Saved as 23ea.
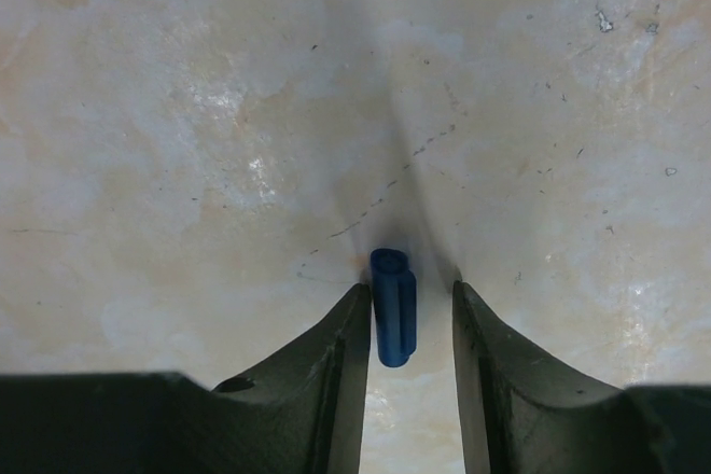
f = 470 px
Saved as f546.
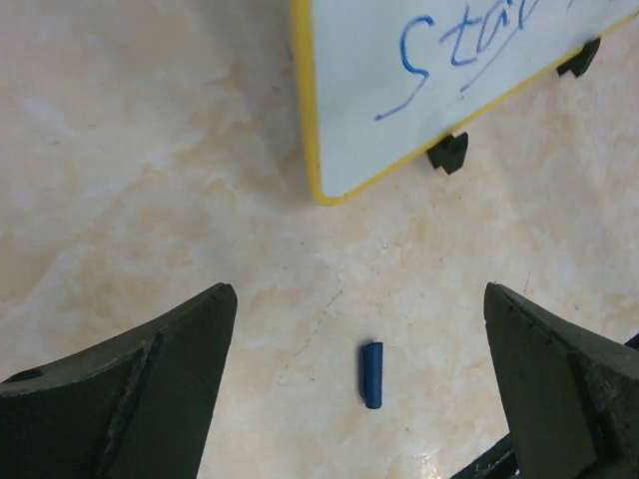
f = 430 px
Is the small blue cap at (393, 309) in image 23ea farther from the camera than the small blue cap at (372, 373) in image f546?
no
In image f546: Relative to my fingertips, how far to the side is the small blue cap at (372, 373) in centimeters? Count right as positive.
+0.9
